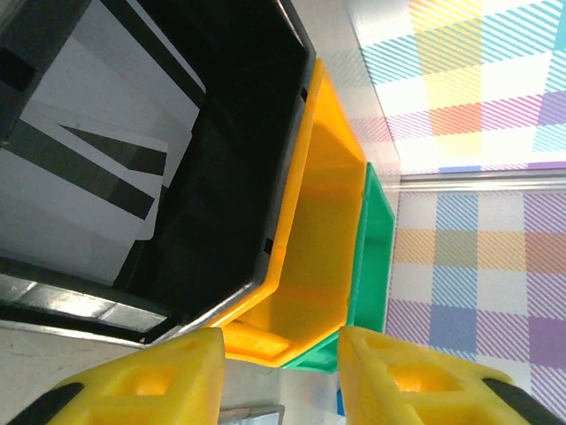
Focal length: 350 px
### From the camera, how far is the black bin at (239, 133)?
19.4 cm

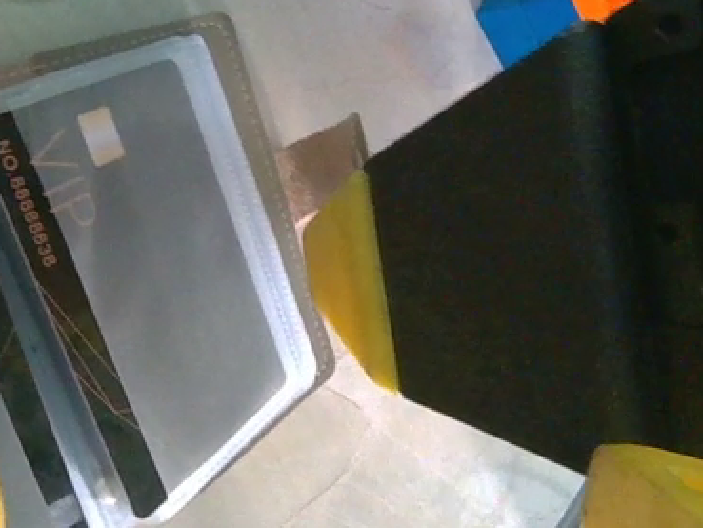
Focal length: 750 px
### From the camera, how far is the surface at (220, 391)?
17.3 cm

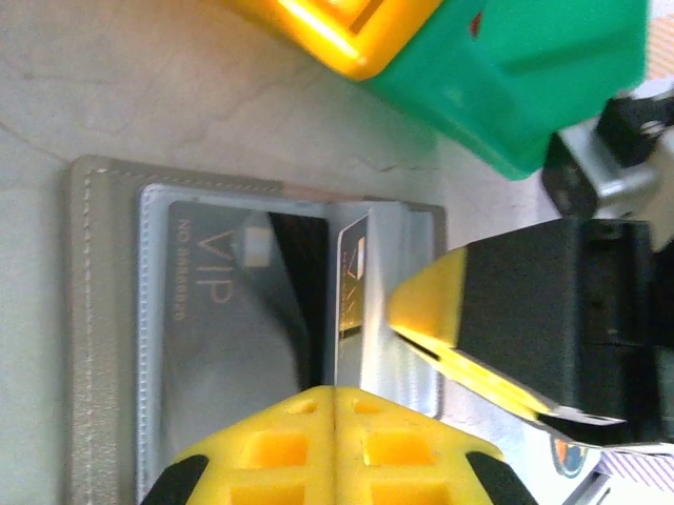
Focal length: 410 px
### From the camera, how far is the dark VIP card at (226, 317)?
11.0 cm

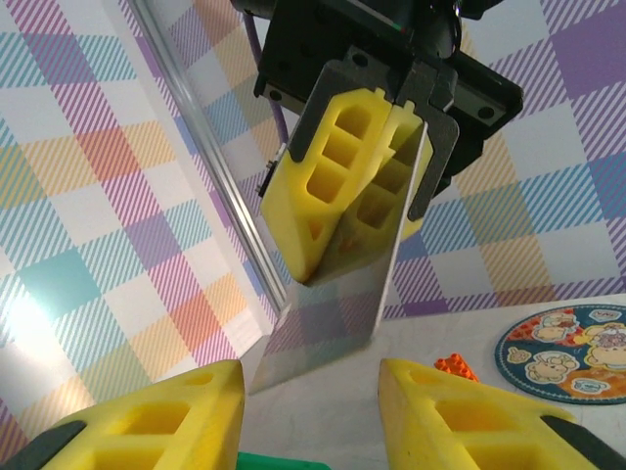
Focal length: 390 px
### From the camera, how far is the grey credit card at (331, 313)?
9.1 cm

